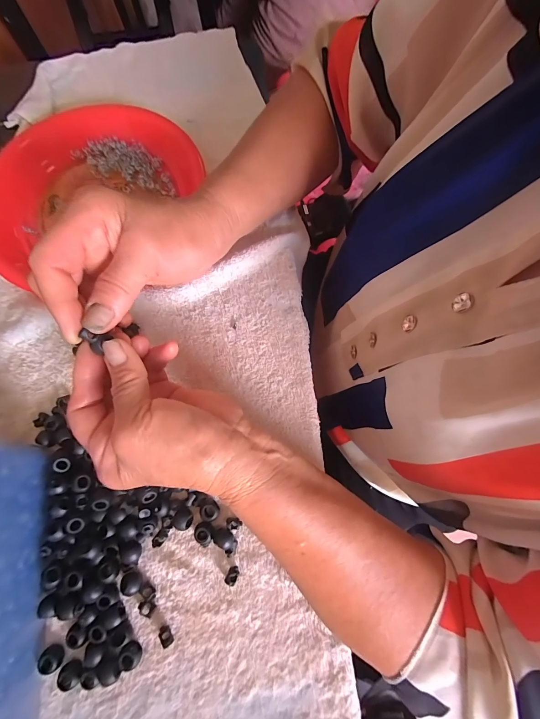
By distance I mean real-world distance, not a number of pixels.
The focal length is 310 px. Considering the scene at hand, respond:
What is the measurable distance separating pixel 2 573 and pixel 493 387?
12.77 inches

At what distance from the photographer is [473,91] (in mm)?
184

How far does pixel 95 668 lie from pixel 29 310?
29.6 cm

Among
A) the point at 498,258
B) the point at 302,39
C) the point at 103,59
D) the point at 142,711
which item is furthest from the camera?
the point at 302,39

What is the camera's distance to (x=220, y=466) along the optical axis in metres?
0.180

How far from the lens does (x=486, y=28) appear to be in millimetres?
168

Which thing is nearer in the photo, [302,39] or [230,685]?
[230,685]

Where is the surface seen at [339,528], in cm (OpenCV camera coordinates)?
(4.3, 10.5, 19.1)

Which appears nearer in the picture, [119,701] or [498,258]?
[498,258]

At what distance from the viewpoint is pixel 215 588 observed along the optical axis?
0.777 ft

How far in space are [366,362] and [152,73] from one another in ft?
1.501

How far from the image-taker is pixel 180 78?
39.4 cm

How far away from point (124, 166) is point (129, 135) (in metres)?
0.040

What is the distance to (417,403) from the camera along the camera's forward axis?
21.5 cm

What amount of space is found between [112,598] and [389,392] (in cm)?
26.3

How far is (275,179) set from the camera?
26.3 cm

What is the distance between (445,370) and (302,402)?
11.6cm

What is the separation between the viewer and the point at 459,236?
19.3 cm

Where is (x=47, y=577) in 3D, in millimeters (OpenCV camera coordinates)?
(-161, 159, 224)

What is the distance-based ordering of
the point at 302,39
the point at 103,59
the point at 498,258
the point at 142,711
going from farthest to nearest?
1. the point at 302,39
2. the point at 103,59
3. the point at 142,711
4. the point at 498,258

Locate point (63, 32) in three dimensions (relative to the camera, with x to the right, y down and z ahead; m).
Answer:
(-0.402, -0.638, 0.601)

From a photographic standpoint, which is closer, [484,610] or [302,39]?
[484,610]

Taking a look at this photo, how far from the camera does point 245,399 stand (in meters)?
0.276
